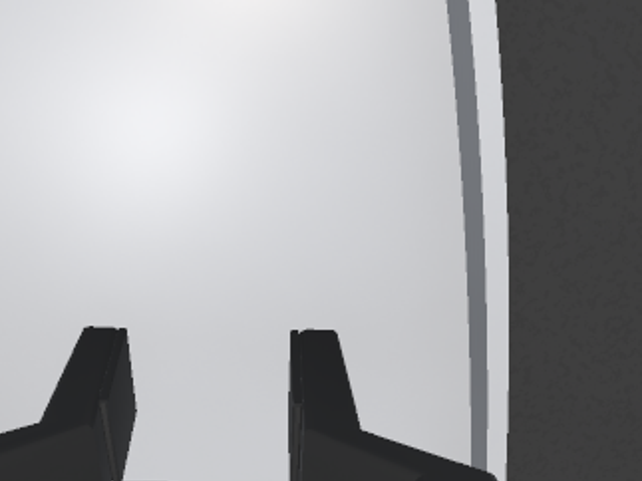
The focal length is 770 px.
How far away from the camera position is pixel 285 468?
15.0 cm

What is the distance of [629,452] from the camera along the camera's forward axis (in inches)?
6.26

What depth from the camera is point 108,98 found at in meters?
0.12

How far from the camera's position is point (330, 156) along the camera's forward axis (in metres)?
0.12

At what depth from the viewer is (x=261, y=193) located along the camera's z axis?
0.407 feet

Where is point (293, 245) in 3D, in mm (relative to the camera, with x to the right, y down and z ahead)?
(-5, 1, 129)

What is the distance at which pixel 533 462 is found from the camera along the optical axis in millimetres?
158

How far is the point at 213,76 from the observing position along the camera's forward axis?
0.378ft

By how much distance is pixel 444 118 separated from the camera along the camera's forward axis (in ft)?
0.40

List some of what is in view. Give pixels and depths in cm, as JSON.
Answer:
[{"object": "tray", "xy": [150, 118], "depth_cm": 11.7}]

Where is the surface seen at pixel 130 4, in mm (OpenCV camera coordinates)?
(-28, -35, 109)
